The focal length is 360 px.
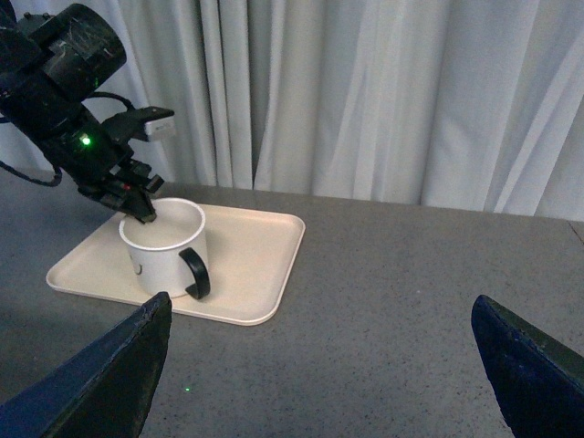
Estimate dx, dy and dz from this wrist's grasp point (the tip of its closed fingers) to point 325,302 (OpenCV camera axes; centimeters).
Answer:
(3.1, 7.1, 33.1)

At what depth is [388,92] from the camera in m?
0.525

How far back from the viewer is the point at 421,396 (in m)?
0.331

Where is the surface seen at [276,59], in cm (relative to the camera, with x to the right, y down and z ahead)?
(-2.4, -23.7, 52.4)

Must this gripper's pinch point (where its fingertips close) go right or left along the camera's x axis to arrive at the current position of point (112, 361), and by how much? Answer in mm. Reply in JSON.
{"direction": "left", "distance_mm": 44}

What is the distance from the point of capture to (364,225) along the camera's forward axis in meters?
0.574

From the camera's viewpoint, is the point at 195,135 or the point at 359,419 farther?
the point at 195,135

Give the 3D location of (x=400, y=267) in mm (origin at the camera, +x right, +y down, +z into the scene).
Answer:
(144, 59, 484)

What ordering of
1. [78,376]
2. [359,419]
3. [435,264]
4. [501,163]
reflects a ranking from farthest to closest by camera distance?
[501,163] → [435,264] → [359,419] → [78,376]

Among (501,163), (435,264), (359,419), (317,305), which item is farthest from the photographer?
(501,163)

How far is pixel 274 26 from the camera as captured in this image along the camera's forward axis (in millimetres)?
496

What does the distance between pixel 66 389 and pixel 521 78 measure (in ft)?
1.848

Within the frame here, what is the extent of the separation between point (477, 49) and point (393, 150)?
0.179 meters

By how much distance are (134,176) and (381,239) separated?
34.7 centimetres

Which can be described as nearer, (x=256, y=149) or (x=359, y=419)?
(x=359, y=419)

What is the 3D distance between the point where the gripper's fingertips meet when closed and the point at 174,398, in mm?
291

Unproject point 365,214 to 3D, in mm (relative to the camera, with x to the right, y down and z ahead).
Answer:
(121, -14, 604)

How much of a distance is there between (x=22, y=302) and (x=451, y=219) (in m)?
0.612

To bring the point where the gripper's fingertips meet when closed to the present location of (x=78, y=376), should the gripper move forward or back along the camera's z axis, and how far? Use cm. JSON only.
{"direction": "back", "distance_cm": 3.3}

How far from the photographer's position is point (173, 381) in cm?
34.4

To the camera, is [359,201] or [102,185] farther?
[359,201]

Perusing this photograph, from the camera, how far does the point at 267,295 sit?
441 millimetres

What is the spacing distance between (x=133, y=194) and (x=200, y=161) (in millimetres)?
271

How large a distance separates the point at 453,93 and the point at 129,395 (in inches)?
21.37

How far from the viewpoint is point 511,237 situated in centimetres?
54.1

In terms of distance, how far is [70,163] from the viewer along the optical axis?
0.350 meters

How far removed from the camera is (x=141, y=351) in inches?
3.23
